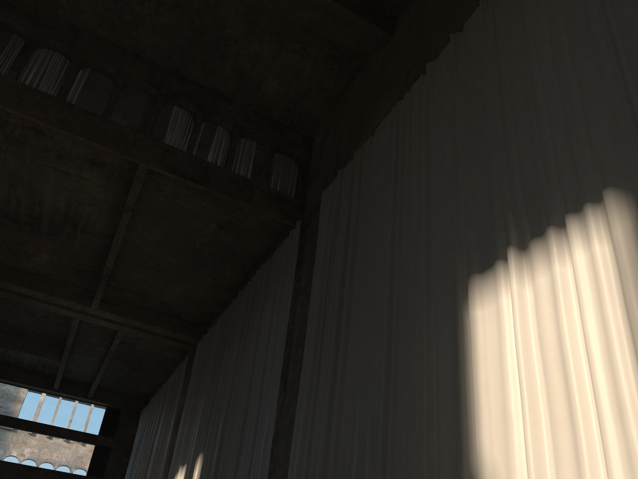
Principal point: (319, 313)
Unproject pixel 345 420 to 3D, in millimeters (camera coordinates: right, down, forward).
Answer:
(353, 1425, 7295)

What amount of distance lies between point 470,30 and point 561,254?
14.2 feet

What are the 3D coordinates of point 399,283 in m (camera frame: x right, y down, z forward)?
(1.05, -0.39, 7.12)

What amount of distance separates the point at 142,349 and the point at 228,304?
5851 mm

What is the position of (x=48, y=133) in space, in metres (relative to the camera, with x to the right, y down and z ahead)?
(-5.55, -3.71, 11.26)

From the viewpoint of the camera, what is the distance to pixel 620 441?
147 inches

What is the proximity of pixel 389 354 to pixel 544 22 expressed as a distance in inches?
162

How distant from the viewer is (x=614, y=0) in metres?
5.06

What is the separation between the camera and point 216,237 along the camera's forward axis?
546 inches

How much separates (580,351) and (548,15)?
3899 millimetres

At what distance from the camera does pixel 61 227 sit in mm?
14139

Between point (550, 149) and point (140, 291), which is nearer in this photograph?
point (550, 149)

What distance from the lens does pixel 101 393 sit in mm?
24714

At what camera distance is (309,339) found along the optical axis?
9324 mm

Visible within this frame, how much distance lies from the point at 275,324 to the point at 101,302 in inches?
325

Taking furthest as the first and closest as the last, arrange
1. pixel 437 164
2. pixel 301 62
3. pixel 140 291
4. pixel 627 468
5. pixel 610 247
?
pixel 140 291, pixel 301 62, pixel 437 164, pixel 610 247, pixel 627 468

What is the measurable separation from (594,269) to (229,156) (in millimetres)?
9290

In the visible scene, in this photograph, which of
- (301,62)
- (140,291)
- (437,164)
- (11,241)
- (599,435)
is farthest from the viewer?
(140,291)

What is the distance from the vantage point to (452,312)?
5906 millimetres

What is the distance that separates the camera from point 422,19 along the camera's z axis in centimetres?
963

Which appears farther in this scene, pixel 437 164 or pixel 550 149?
pixel 437 164

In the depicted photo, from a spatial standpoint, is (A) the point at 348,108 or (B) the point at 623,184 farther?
(A) the point at 348,108

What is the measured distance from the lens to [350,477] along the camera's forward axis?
22.1 ft
